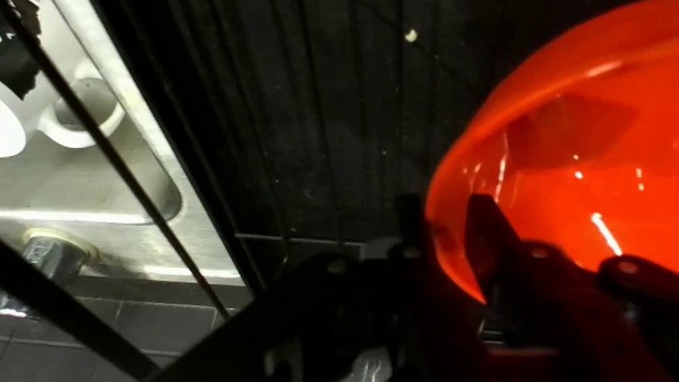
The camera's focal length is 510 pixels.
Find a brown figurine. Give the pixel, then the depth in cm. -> I don't see the brown figurine anywhere in the frame.
Tell me the distance between the camera and the spot at (562, 168). Reply in plain English. -> That's 18.0 cm.
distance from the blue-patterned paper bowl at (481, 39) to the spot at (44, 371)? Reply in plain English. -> I'd need a view that shows the blue-patterned paper bowl, and this one doesn't.
Let me check the distance from the spot at (342, 195) to the orange bowl at (664, 153). Reply in plain English. -> They're about 13.3 cm apart.
